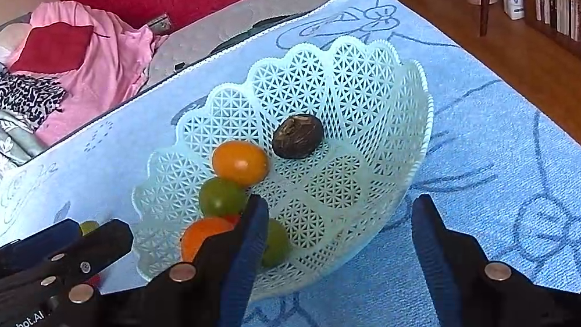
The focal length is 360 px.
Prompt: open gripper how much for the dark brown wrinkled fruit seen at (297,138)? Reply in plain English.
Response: From the image, the width of the dark brown wrinkled fruit seen at (297,138) is estimated at 3.8cm.

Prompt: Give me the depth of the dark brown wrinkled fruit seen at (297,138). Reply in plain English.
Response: Seen from the camera, the dark brown wrinkled fruit seen at (297,138) lies at a depth of 25.8cm.

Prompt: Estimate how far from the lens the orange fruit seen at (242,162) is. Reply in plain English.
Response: The camera sees the orange fruit seen at (242,162) at a depth of 25.2cm.

